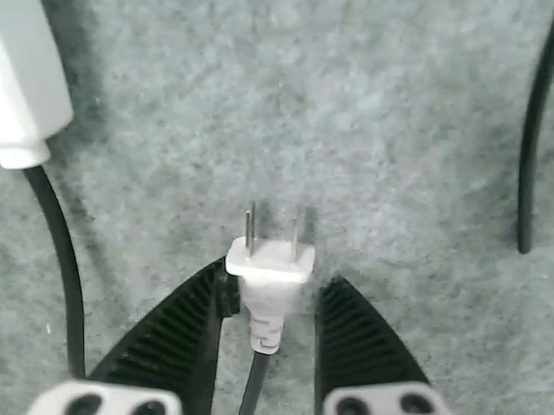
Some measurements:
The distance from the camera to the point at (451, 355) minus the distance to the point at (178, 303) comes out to 3.3 cm.
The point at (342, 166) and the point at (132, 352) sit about 6.6 cm from each other.
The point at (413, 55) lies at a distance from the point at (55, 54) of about 8.3 cm.
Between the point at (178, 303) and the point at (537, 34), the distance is 10.5 cm.
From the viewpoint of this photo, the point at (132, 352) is 8.3 cm away.
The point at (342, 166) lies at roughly 10.2 cm from the camera.
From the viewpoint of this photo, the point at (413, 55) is 8.9 cm away.
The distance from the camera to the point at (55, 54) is 9.2 cm.
